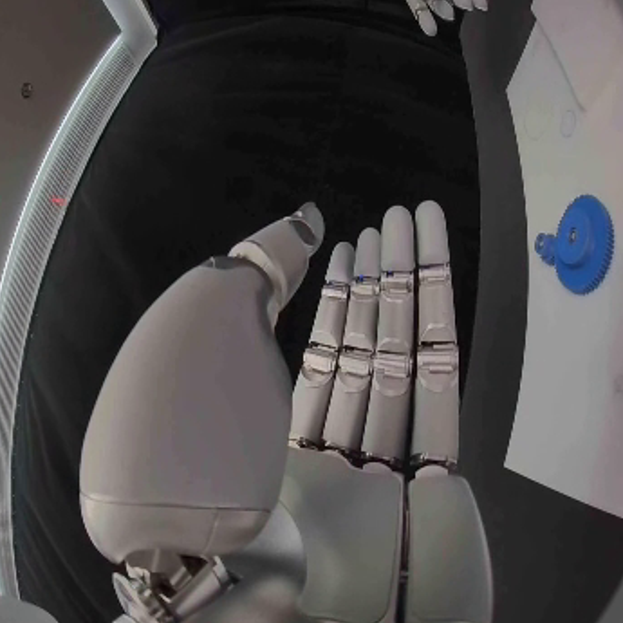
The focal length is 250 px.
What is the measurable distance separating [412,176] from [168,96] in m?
1.026

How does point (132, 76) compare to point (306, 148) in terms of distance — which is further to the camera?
point (132, 76)

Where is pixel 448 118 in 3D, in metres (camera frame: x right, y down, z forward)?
(0.402, -0.423, 0.555)

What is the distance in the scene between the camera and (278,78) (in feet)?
2.189

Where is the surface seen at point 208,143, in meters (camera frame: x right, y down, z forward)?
(-0.322, -0.441, 0.673)

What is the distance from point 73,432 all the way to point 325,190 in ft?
3.601

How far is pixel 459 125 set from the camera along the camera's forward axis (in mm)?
562

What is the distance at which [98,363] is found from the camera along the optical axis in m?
0.614

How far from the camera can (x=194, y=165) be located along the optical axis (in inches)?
26.26

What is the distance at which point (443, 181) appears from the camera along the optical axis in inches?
21.46

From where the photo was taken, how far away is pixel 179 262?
609 millimetres

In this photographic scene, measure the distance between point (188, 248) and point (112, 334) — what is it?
0.363 m

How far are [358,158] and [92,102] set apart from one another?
4.956 ft

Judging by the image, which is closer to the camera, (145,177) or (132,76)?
(145,177)

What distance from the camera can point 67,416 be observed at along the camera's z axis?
1.980ft

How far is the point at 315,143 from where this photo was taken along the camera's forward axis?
592 millimetres

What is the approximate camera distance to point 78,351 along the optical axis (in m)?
0.642

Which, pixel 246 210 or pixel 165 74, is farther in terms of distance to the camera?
pixel 165 74

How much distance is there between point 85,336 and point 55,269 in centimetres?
52.3

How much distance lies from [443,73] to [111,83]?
1.695 m

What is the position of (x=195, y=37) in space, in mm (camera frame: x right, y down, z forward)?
(-555, -1167, 869)
